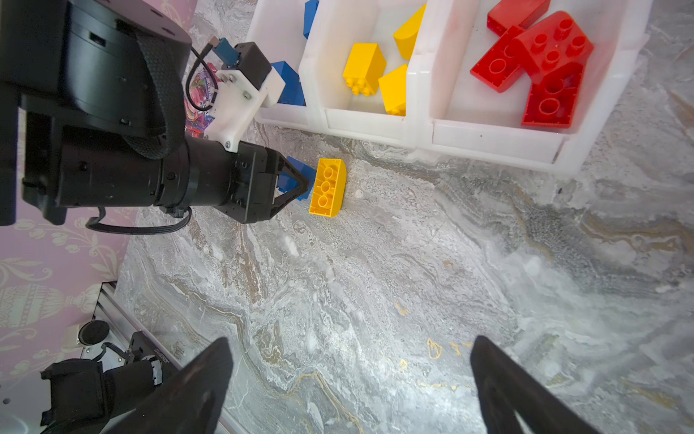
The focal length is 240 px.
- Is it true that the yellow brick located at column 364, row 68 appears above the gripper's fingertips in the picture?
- Yes
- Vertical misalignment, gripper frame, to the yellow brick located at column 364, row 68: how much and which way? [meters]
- Up 0.101 meters
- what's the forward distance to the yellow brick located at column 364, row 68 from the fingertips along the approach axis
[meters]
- 0.248 meters
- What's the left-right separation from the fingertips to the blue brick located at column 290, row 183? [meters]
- Left 0.071 meters
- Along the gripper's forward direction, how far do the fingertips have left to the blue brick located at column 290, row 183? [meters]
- 0.217 meters
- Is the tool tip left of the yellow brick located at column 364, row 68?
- Yes
